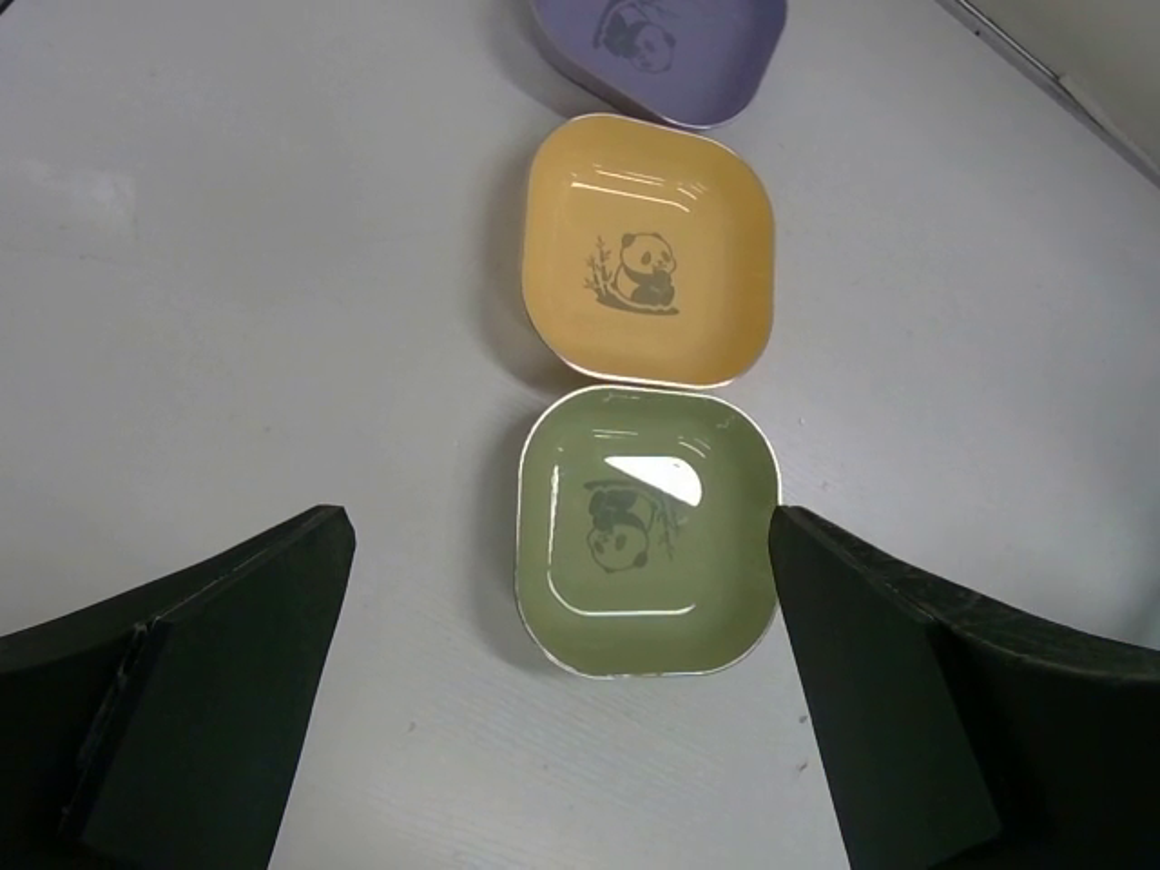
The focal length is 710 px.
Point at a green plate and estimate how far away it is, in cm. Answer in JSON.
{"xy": [646, 484], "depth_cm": 38.8}
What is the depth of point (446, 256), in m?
0.370
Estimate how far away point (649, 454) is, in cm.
38.9
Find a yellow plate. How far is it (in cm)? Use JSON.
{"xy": [649, 218], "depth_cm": 40.4}
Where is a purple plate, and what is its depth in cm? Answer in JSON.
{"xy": [675, 62], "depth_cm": 42.3}
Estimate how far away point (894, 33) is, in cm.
48.3
